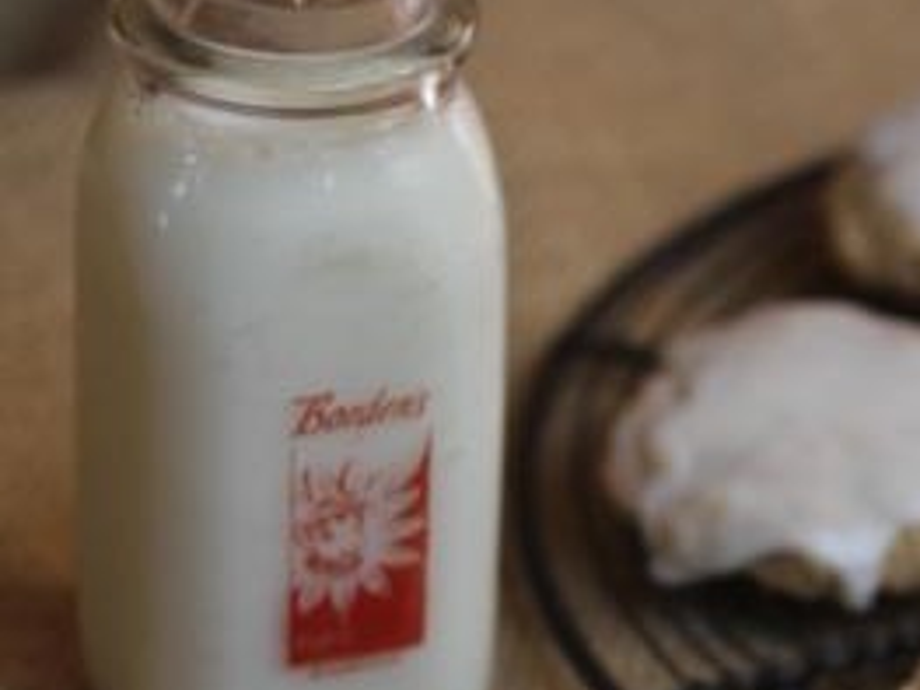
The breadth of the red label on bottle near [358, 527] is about 20 mm.
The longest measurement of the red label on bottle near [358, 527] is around 38 mm.
